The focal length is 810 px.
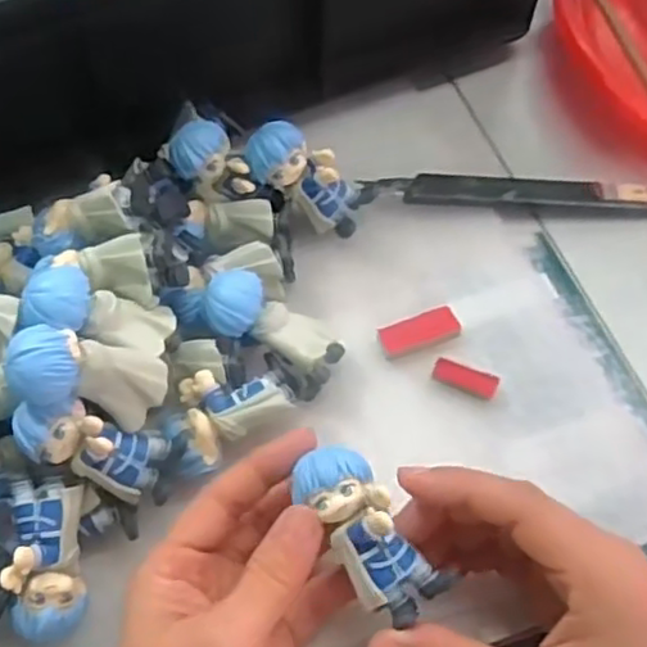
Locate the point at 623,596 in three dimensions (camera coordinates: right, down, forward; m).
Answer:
(0.091, 0.084, 0.259)

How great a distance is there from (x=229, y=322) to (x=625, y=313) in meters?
0.18

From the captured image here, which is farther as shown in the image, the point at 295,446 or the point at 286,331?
the point at 286,331

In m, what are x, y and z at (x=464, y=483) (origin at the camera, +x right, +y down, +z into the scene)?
(0.045, 0.053, 0.270)

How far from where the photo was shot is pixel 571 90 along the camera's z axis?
43.2cm

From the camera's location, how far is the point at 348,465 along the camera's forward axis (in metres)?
0.28

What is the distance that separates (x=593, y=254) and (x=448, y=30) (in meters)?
0.14

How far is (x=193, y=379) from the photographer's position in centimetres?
32.0

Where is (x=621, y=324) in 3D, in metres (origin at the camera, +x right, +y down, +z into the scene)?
(0.131, 0.001, 0.376)

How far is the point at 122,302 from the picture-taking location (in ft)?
1.02

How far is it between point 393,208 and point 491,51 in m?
0.12

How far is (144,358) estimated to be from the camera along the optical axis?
0.952ft

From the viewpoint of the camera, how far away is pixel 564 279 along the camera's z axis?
0.39 meters

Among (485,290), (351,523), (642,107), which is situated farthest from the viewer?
(642,107)

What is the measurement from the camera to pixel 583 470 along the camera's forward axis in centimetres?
33.6

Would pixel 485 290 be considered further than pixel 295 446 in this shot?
Yes

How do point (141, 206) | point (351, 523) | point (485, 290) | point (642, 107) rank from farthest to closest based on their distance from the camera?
point (642, 107) > point (485, 290) > point (141, 206) > point (351, 523)

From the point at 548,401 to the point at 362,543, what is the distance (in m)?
0.12

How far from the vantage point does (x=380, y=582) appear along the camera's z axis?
0.27 metres

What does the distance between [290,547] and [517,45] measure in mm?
316

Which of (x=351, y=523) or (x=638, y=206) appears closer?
(x=351, y=523)

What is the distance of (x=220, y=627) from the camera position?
0.806 feet
